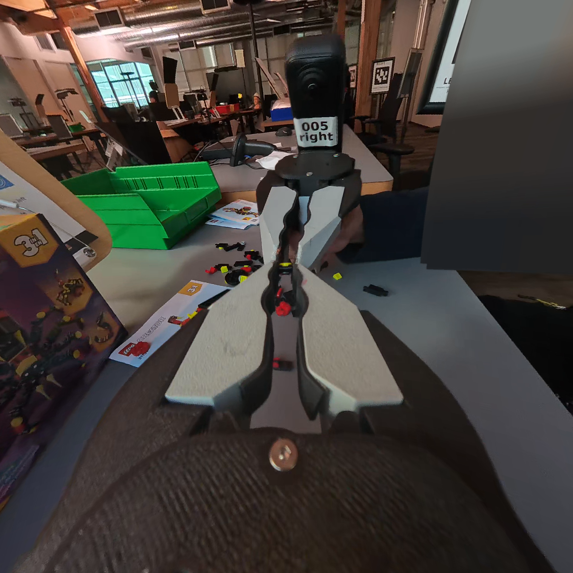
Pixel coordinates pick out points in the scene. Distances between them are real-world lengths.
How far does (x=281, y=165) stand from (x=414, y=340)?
8.28 inches

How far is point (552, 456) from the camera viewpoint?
0.489ft

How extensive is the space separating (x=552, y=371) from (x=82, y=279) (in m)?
0.586

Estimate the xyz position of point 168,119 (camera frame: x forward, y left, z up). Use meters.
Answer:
(3.146, 1.545, 2.185)

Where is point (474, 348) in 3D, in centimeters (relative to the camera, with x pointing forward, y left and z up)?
(21.4, -16.8, -5.5)

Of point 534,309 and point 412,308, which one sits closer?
point 412,308

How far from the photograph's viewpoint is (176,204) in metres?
0.580

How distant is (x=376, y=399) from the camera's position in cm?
6.4

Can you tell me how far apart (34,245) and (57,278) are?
0.094ft

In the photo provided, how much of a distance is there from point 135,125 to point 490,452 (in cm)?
111.5

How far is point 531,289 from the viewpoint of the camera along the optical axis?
1260mm

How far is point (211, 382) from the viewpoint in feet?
0.224

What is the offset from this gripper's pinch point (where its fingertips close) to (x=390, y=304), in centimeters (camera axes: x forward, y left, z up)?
(11.6, -11.6, -3.5)

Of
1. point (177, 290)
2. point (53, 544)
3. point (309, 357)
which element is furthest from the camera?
point (177, 290)

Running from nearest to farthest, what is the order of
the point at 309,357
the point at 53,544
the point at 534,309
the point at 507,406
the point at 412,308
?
the point at 53,544 < the point at 309,357 < the point at 507,406 < the point at 412,308 < the point at 534,309

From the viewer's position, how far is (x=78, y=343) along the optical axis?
0.209 metres

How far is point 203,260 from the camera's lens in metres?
0.384

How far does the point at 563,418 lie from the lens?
16.5 centimetres

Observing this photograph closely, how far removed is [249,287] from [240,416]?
5.3 centimetres

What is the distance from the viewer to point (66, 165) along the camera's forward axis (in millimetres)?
1692

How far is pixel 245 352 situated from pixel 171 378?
0.022 m

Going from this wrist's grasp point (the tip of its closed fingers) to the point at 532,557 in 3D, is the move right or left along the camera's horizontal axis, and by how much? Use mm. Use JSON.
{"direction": "right", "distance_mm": 42}

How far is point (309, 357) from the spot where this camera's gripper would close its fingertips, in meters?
0.086

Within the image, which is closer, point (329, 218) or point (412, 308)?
point (329, 218)

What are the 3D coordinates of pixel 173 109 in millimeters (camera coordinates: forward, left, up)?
(2960, 1395, 2177)

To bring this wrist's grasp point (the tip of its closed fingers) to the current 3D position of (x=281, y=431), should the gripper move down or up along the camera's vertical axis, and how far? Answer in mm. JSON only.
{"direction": "down", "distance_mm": 121}

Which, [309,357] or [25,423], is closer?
[309,357]
